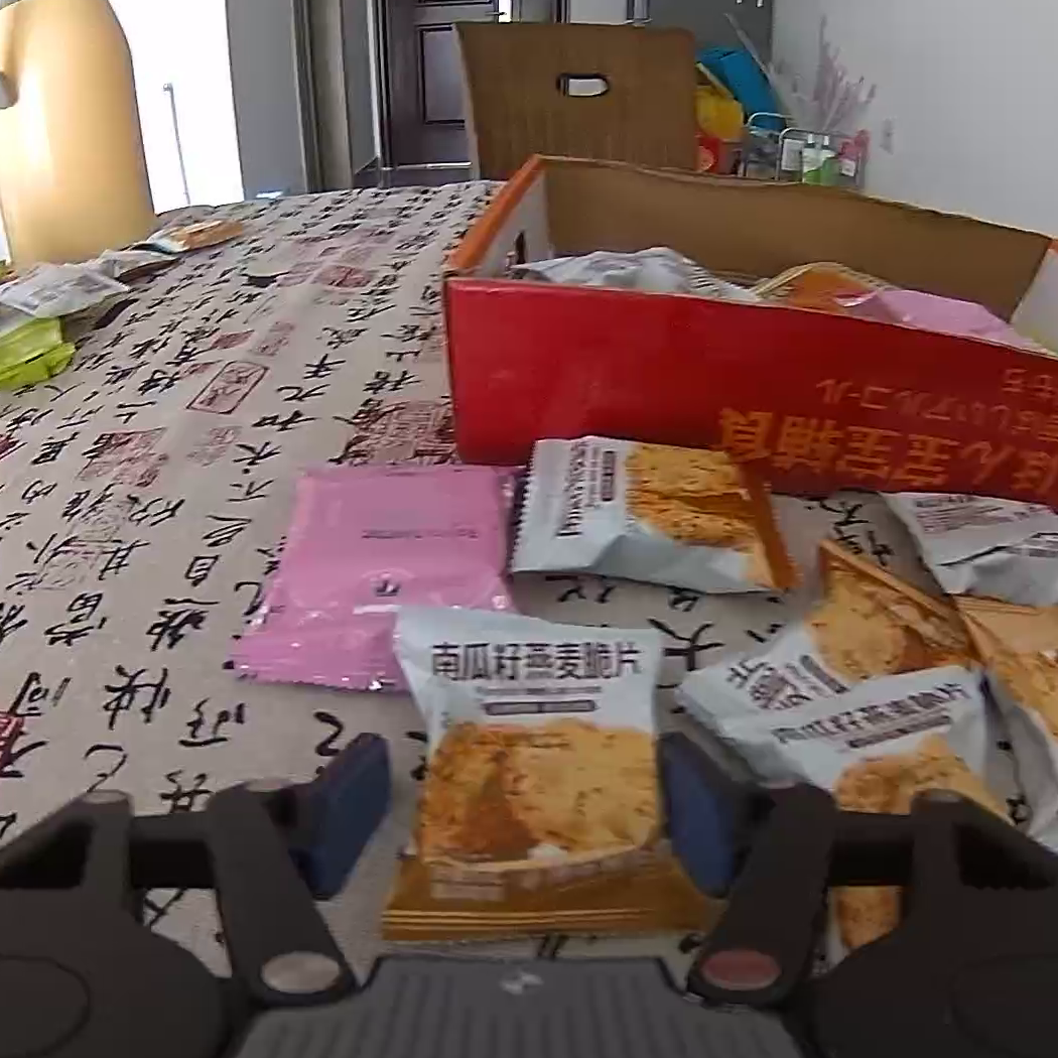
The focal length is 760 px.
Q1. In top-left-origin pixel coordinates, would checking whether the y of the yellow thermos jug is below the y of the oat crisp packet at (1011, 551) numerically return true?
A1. Yes.

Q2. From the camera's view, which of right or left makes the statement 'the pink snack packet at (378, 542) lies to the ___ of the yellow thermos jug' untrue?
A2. Left.

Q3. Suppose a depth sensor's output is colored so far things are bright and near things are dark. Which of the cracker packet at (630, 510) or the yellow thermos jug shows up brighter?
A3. The yellow thermos jug.

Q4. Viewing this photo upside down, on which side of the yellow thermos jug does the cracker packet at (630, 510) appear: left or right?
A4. Left.

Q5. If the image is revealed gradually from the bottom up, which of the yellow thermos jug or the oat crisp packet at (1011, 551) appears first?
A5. The oat crisp packet.

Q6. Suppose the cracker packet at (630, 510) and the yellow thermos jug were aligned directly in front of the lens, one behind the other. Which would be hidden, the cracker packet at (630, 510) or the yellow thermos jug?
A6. The yellow thermos jug.

